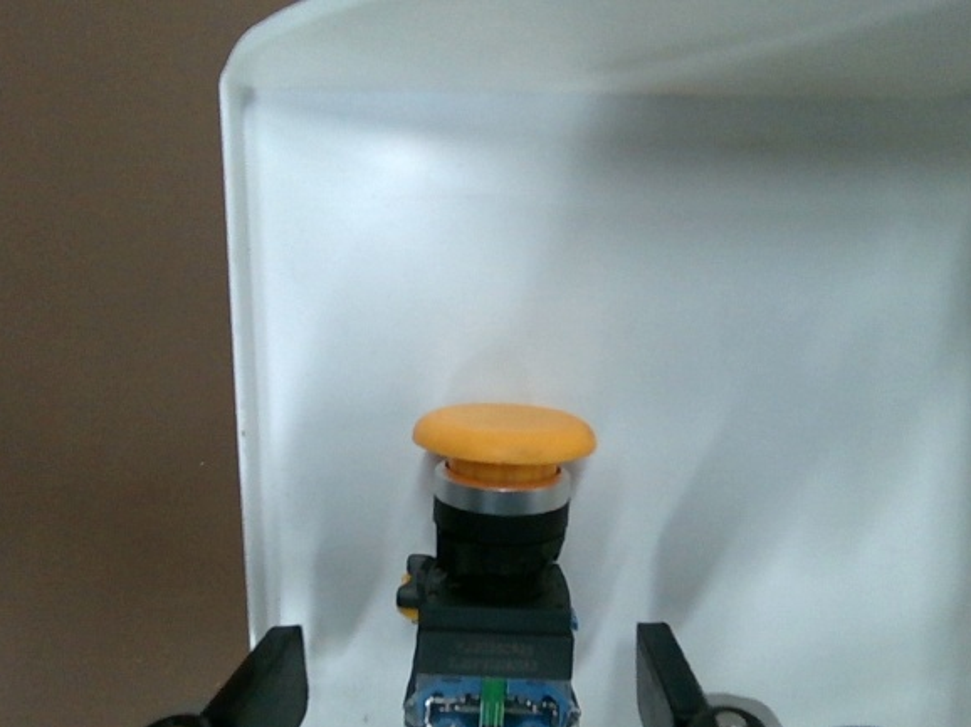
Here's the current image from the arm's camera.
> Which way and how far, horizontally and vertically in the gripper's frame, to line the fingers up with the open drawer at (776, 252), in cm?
8.2 to the right, then 9.9 up
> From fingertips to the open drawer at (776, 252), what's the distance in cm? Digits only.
13.0
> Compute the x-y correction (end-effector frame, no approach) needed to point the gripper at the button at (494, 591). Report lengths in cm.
0.6 to the right, then 1.5 up
